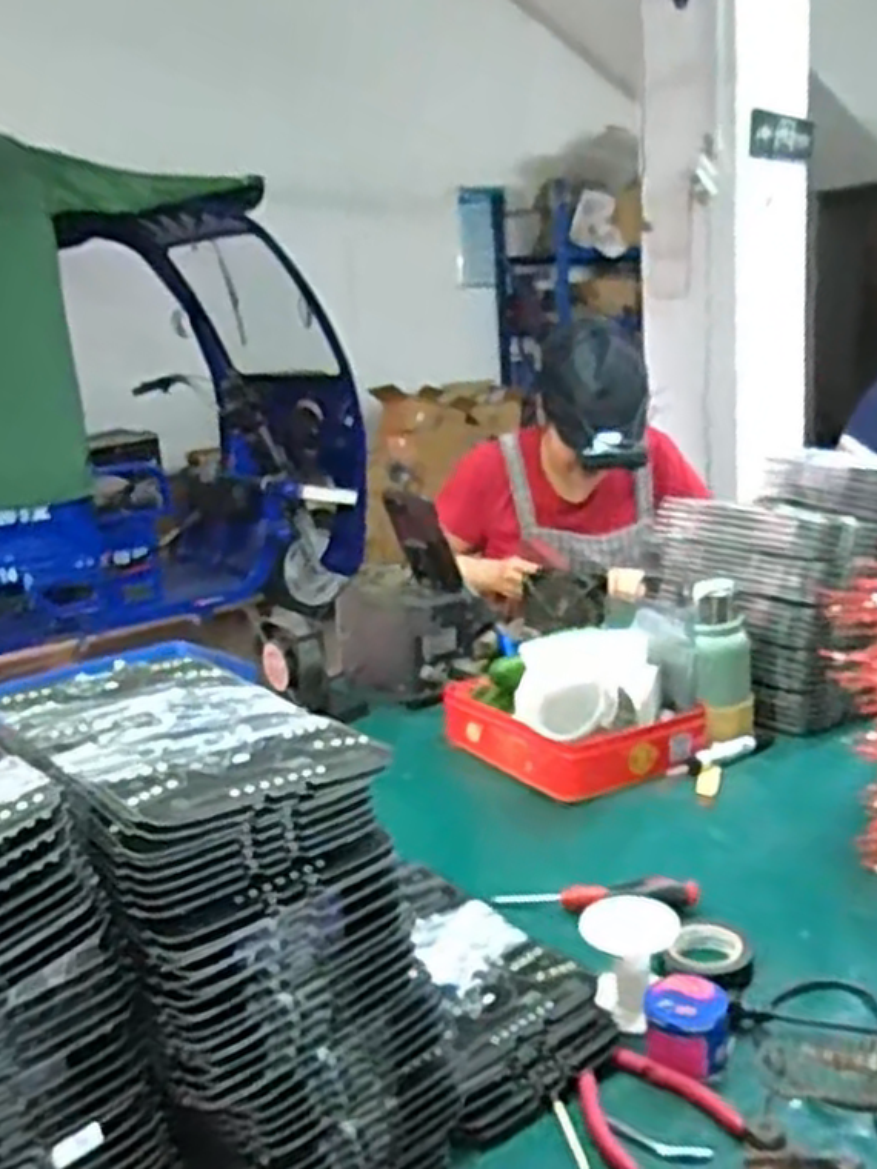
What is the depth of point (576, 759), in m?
1.157
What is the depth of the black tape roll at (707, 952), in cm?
79.5
